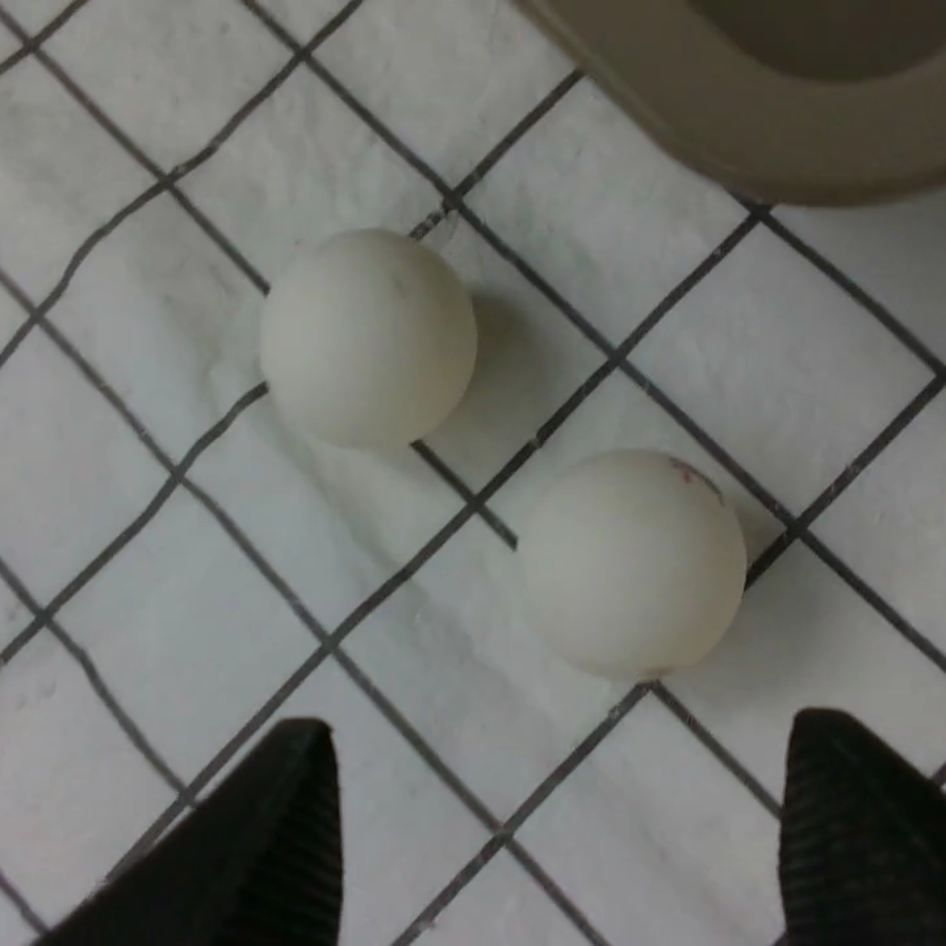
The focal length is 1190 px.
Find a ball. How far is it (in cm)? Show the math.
Location: (365, 330)
Endpoints: (367, 230), (367, 447)
Apparent size = 447 − 230 = 217 px
Physical size ≈ 3.9 cm
Distance = focal length × physical size ÷ apparent size = 1190 × 3.9 ÷ 217 = 21.4 cm
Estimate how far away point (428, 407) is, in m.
0.218
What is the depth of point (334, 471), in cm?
24.4
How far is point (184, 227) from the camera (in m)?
0.253
